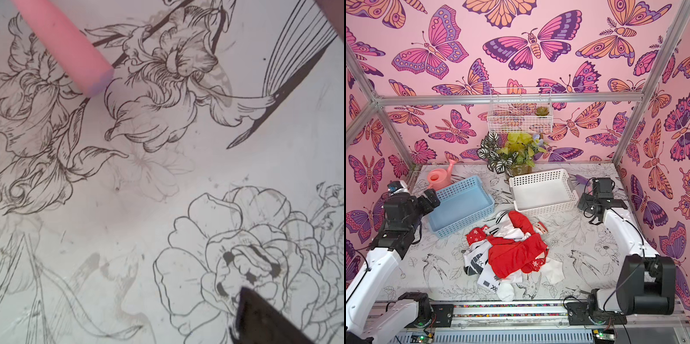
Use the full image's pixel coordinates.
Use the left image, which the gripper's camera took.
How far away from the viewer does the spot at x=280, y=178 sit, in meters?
0.219
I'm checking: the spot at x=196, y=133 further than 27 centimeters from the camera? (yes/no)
no
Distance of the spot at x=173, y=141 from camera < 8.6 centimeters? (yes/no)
no
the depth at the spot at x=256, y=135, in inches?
8.6
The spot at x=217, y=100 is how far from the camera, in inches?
8.4
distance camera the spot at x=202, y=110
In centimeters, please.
21.1
